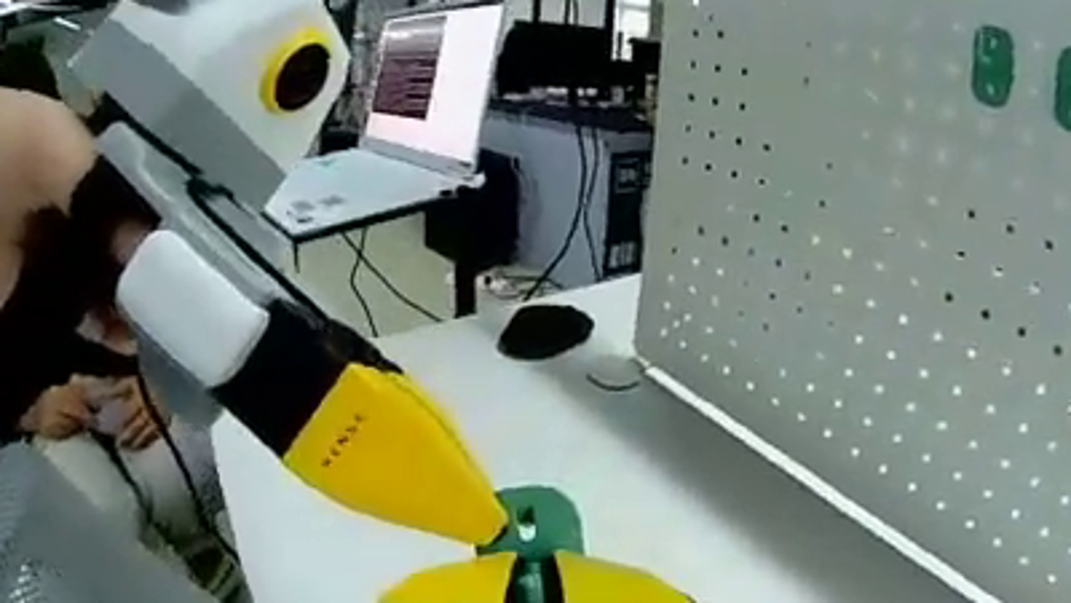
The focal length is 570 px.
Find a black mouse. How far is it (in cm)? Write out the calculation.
Pixel: (536, 333)
Endpoints: (502, 333), (590, 333)
Apparent span = 590 - 502 = 88 px
Actual span ~ 9.1 cm
Depth = focal length * actual span / apparent span = 570 * 9.1 / 88 = 58.9 cm
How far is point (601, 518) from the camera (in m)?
0.36
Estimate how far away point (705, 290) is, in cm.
44.5
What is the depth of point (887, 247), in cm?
29.8
